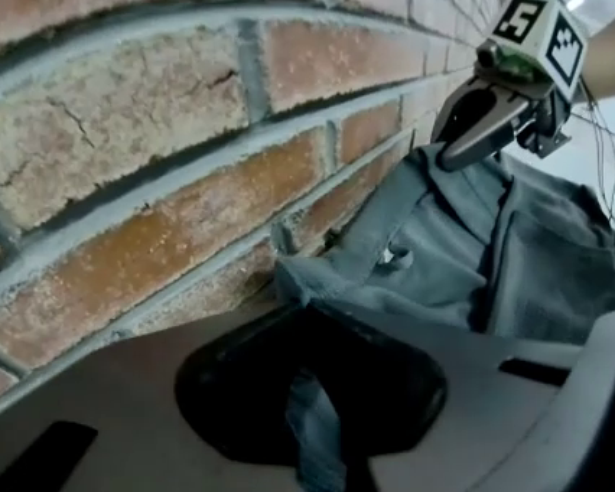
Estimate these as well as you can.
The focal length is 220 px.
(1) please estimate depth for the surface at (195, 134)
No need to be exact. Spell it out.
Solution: eight centimetres
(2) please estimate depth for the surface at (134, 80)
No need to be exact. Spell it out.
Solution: five centimetres
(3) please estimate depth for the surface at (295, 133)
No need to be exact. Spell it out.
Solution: twelve centimetres
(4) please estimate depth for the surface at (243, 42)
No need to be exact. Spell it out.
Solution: six centimetres
